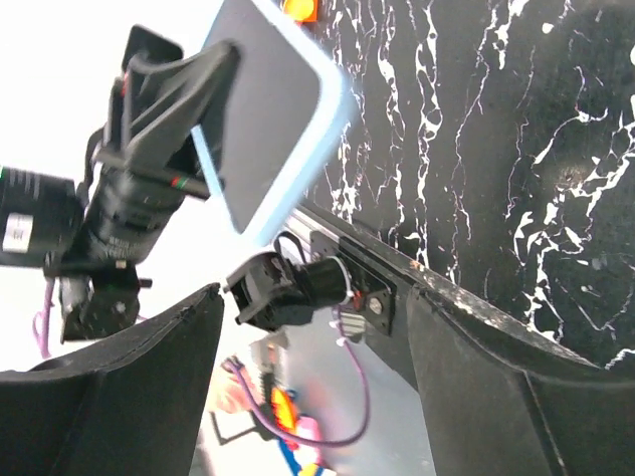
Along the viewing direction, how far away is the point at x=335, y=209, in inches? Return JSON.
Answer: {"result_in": 20.4}
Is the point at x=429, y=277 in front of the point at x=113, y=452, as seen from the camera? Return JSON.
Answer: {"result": false}
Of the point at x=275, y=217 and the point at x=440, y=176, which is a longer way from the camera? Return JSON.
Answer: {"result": "point at x=440, y=176"}
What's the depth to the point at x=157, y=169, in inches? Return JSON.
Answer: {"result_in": 8.8}
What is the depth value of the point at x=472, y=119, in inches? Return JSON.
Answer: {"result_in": 11.5}
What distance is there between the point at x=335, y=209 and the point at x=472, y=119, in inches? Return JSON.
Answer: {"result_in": 9.8}
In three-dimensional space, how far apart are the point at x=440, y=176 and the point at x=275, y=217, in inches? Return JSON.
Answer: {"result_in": 9.1}
